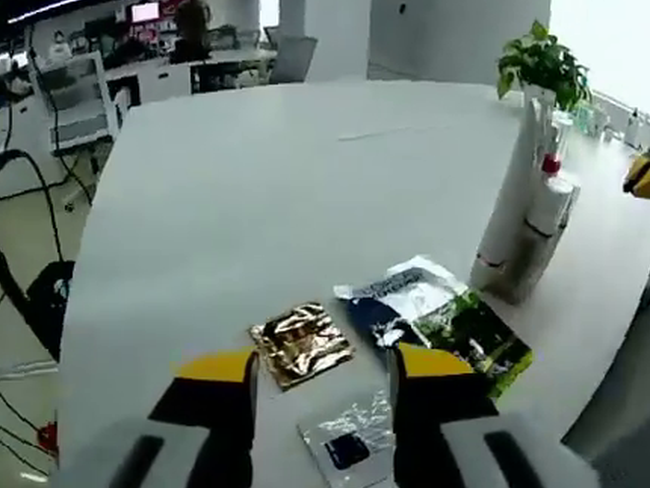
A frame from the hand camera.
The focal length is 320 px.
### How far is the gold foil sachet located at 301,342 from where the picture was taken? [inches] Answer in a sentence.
From the viewpoint of this photo, the gold foil sachet located at 301,342 is 9.5in away.

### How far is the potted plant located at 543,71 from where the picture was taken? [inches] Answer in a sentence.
From the viewpoint of this photo, the potted plant located at 543,71 is 31.8in away.

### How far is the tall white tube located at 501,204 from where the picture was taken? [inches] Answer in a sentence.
From the viewpoint of this photo, the tall white tube located at 501,204 is 9.5in away.

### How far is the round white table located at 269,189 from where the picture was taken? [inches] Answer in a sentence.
From the viewpoint of this photo, the round white table located at 269,189 is 17.0in away.

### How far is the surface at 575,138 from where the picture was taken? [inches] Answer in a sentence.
From the viewpoint of this photo, the surface at 575,138 is 33.8in away.

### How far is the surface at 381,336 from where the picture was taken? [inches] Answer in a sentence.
From the viewpoint of this photo, the surface at 381,336 is 9.7in away.

